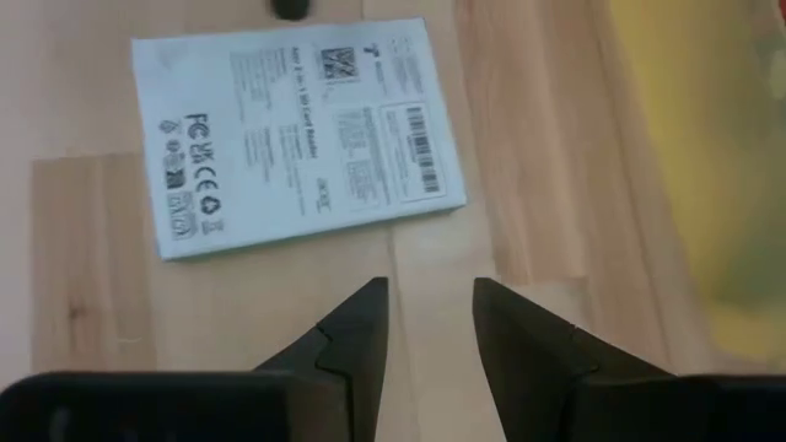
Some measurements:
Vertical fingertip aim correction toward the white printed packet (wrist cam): up
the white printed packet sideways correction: 5 centimetres to the left
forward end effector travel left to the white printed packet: 6 centimetres
